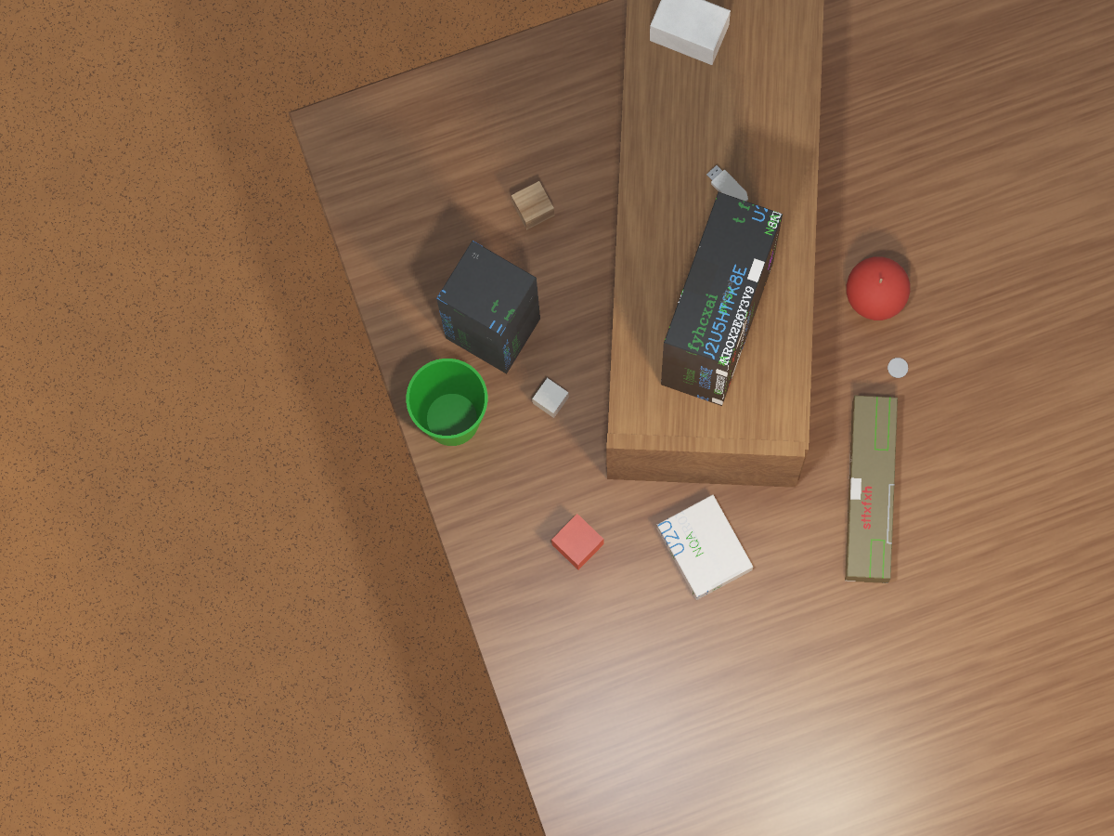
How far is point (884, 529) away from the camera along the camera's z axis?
3.596 metres

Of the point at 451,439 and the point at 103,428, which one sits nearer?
the point at 451,439

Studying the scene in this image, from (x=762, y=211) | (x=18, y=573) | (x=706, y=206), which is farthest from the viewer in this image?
(x=18, y=573)

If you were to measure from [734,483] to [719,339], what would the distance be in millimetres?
390

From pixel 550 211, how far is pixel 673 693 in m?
0.520

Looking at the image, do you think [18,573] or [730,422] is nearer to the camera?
[730,422]

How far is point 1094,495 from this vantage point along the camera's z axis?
363.5cm

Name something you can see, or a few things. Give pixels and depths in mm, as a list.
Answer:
- block (691, 28): 3486 mm

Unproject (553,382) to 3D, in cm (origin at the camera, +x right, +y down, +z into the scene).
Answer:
(-0.3, -3.7, 363.9)

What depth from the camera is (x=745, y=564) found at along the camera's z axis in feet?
11.808

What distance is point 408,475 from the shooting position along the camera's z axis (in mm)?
4521

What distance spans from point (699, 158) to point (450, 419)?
1.282ft

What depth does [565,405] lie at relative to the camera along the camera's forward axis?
366.2cm

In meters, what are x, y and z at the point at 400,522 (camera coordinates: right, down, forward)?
(-0.201, 0.134, 4.510)

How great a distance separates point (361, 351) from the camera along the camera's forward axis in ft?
14.935

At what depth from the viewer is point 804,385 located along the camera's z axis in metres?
3.473

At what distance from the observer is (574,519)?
11.814 feet

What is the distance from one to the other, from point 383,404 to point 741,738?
1.087 meters
